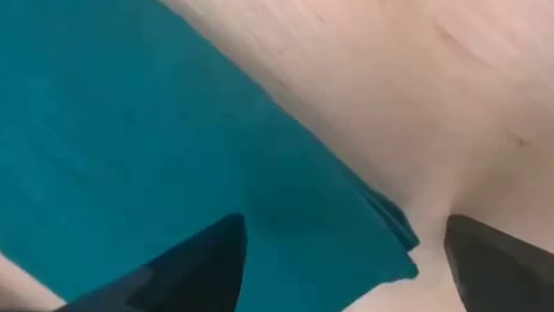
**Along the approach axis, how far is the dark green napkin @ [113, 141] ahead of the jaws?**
Approximately 17 mm

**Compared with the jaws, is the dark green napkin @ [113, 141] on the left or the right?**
Left

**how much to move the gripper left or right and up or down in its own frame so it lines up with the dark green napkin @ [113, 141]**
Left: 72 mm and up: 23 mm

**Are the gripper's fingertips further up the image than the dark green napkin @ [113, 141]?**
No

